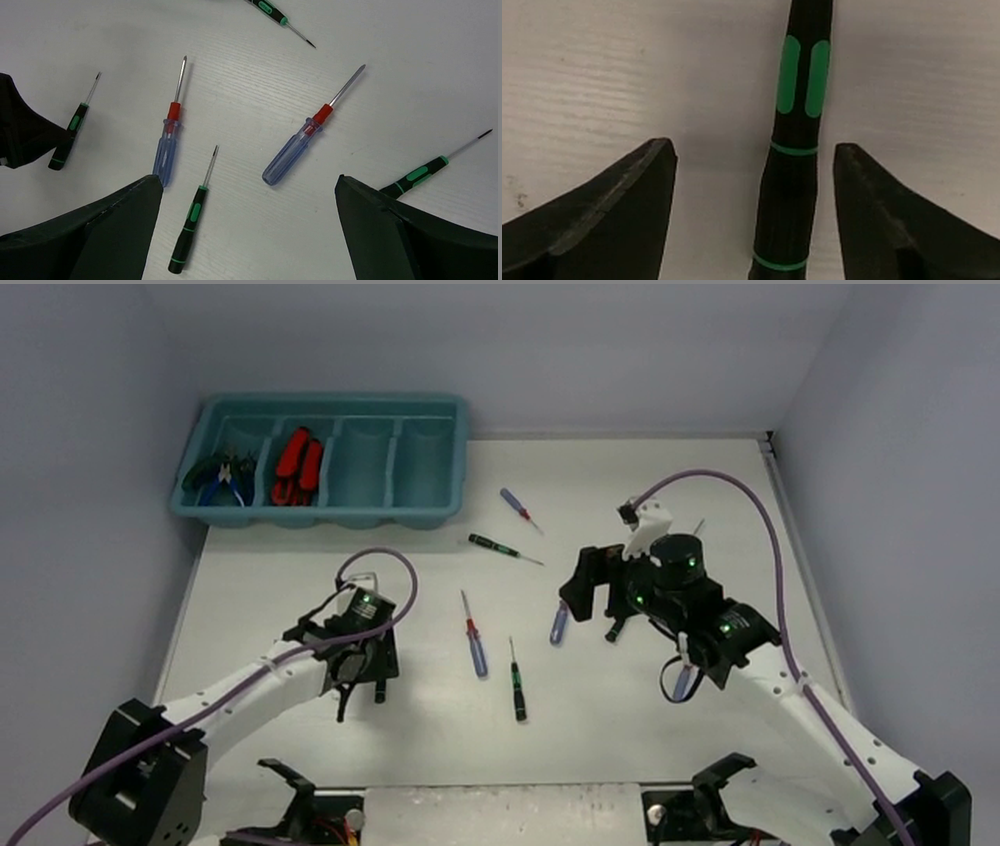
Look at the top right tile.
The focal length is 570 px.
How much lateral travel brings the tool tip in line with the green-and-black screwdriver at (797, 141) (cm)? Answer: right by 1.1 centimetres
